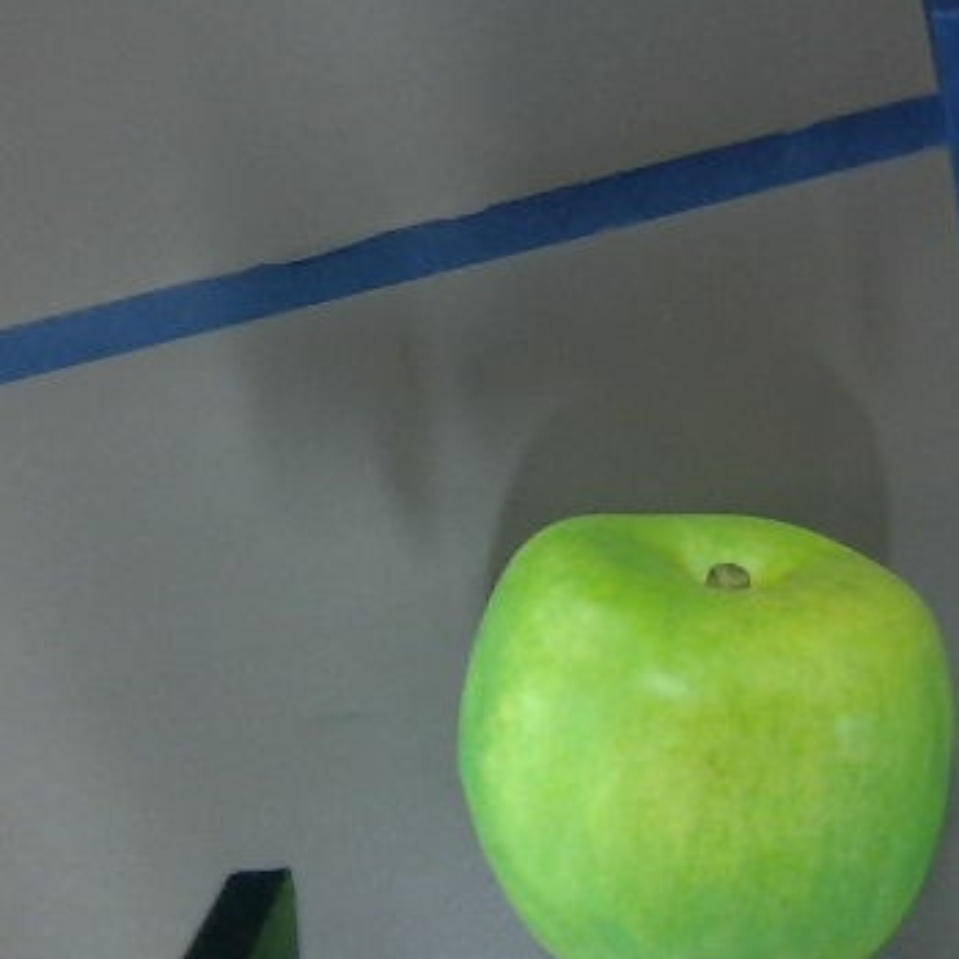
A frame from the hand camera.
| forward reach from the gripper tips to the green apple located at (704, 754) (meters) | 0.023 |
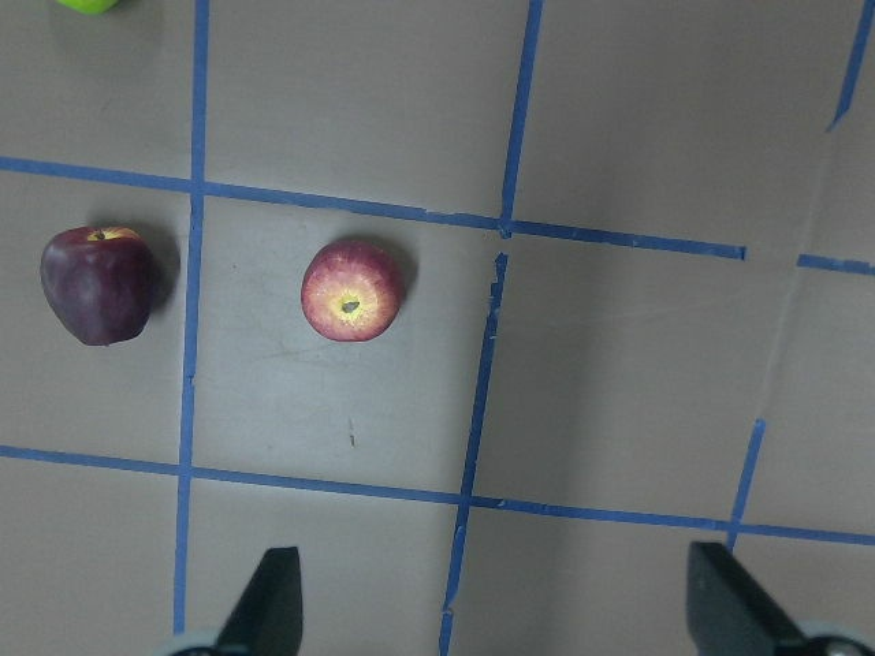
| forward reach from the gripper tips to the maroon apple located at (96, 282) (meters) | 0.284 |
